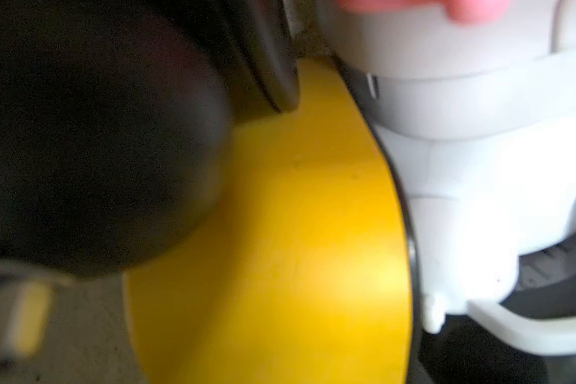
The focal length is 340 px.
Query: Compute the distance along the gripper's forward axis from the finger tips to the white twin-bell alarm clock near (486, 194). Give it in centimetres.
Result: About 0.8 centimetres.
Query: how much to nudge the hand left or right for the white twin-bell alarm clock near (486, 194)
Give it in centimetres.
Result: 4.5 centimetres right.
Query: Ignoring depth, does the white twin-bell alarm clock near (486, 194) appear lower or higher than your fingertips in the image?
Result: Higher.
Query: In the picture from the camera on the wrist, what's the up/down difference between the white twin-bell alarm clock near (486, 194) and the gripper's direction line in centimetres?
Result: 4.0 centimetres up.
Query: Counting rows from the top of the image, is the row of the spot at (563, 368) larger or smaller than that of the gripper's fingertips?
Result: Larger.
